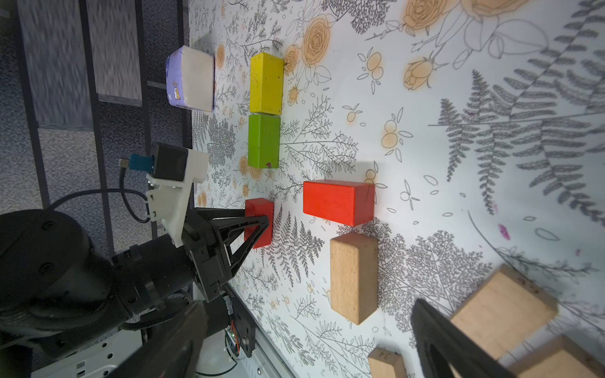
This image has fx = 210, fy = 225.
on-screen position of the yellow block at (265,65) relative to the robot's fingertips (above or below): above
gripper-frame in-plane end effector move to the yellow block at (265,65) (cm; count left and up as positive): (4.7, 9.9)
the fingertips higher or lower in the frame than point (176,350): higher
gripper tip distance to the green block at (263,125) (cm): 20.8
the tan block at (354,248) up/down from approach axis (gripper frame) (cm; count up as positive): -2.2
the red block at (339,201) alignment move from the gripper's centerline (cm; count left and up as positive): (-2.6, 0.5)
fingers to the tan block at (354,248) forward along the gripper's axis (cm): 6.5
